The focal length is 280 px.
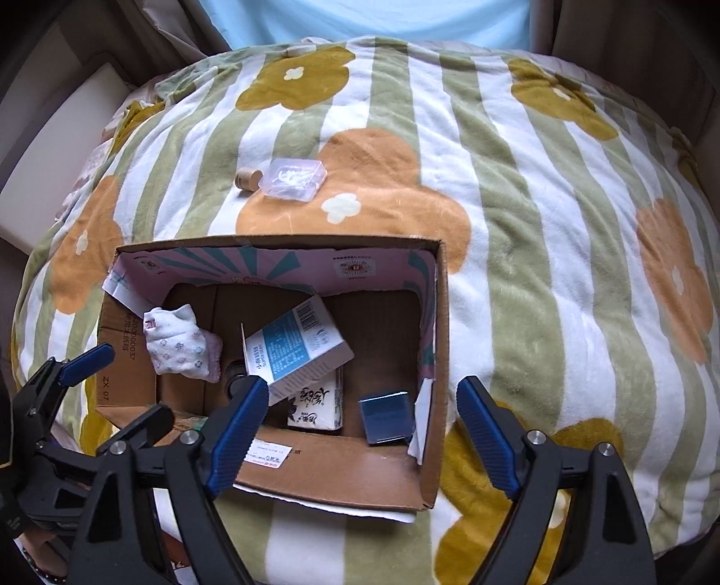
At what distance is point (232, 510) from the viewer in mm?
185

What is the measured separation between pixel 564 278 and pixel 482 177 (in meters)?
0.15

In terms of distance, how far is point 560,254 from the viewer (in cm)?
23.8

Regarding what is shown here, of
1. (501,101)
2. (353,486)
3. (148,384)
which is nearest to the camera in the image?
(353,486)

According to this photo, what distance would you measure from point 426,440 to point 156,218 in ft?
1.60

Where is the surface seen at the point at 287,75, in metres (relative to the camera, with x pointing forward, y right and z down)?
(0.418, -0.156, -0.490)

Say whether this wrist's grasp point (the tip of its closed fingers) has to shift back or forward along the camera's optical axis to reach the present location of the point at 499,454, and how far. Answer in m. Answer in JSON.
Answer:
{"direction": "back", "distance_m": 0.061}

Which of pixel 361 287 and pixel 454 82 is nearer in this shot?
pixel 361 287

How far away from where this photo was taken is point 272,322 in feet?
0.79

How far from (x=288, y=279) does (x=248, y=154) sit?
27.5cm

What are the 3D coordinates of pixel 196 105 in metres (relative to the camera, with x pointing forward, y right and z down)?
(0.436, -0.392, -0.477)

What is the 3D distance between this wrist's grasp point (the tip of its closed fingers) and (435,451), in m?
0.06

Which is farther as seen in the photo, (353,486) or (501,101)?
(501,101)

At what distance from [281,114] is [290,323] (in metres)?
0.40

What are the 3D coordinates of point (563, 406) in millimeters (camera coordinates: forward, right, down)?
(184, 182, 91)

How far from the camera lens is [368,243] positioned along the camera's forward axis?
0.573 feet

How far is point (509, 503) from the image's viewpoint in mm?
175

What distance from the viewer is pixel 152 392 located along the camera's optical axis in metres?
0.25

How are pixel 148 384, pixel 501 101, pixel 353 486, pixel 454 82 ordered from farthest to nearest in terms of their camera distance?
1. pixel 454 82
2. pixel 501 101
3. pixel 148 384
4. pixel 353 486

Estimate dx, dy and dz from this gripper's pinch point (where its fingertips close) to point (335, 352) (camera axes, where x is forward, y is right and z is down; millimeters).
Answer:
(79, -20, 0)

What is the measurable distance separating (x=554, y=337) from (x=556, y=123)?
15.29 inches

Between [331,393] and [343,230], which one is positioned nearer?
[331,393]

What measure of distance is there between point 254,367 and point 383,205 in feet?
0.69

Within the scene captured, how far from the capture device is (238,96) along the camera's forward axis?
1.411 ft

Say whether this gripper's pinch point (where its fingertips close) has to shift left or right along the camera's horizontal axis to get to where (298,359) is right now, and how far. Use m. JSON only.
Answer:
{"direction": "left", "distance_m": 0.049}

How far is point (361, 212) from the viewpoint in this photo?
289mm

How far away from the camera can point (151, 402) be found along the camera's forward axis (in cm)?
24.3
